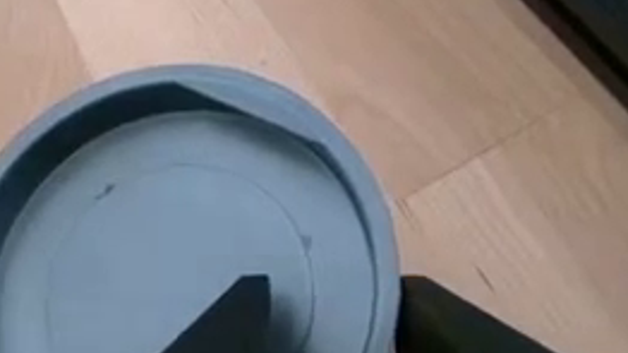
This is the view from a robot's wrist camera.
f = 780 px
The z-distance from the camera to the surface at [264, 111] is 111 millimeters.
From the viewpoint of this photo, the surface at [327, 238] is 107 millimeters away.
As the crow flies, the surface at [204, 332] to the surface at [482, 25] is 127 millimeters.
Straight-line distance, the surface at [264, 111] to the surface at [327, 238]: 20 millimeters.
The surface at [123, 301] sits 109 millimeters from the camera.
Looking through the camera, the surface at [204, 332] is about 84 millimeters away.
